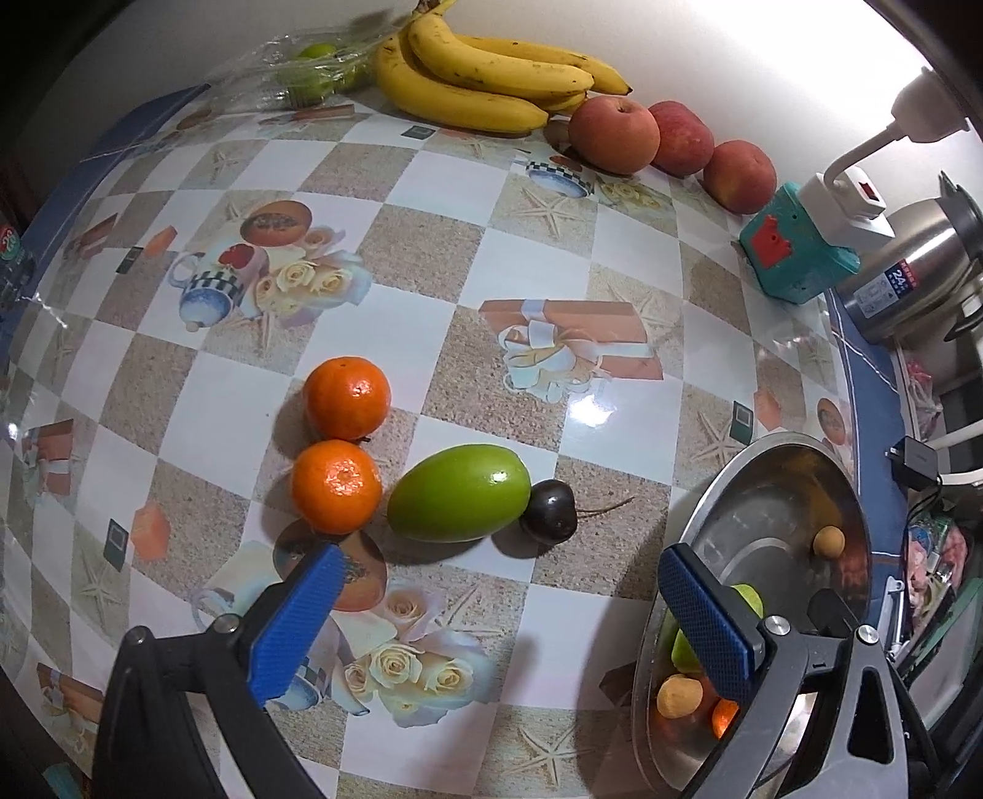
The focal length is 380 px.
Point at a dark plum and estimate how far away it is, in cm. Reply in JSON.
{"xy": [548, 512], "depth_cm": 15.0}
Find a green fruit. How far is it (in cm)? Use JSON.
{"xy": [458, 501], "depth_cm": 13.3}
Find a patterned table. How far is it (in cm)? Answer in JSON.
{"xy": [430, 203], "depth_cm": 20.2}
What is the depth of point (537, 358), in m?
0.19
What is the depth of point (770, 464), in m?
0.18
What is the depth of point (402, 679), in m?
0.14
